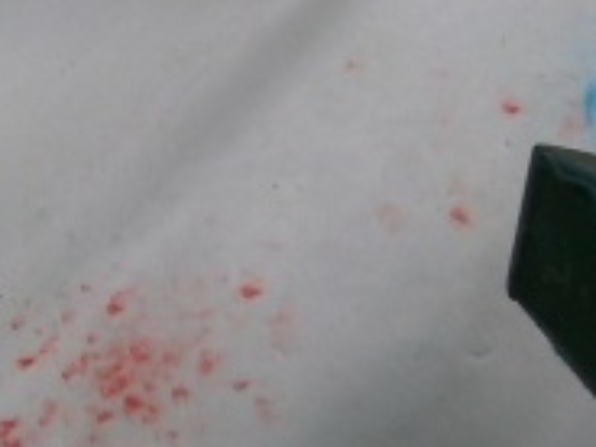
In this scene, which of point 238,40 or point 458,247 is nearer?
point 458,247

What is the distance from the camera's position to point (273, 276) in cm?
15.3

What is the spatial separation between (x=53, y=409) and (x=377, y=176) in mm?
89

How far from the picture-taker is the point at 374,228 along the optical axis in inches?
6.05

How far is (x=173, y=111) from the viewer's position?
0.191 m

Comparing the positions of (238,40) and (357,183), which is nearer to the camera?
(357,183)

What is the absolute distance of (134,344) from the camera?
0.503 feet

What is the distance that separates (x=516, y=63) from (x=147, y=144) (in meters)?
0.093

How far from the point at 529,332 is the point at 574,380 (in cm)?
1.1

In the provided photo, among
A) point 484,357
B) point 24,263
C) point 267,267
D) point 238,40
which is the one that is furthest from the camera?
point 238,40

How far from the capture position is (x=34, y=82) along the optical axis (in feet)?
0.710

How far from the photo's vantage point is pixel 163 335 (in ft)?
0.501

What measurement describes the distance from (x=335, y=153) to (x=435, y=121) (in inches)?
0.93

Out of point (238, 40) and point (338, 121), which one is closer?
point (338, 121)

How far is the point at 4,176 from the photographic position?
0.196 m

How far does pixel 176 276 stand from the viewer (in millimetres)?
160

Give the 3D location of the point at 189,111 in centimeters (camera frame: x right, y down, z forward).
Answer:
(-3.0, -3.0, 18.9)

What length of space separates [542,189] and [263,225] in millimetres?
75

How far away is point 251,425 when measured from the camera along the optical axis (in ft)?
0.446

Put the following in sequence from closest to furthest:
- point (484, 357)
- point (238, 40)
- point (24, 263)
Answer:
point (484, 357), point (24, 263), point (238, 40)

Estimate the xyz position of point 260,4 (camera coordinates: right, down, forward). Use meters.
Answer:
(-0.011, -0.064, 0.206)

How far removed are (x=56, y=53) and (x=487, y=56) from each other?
133 mm

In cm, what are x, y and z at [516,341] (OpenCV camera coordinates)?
(3.9, 2.1, 13.2)
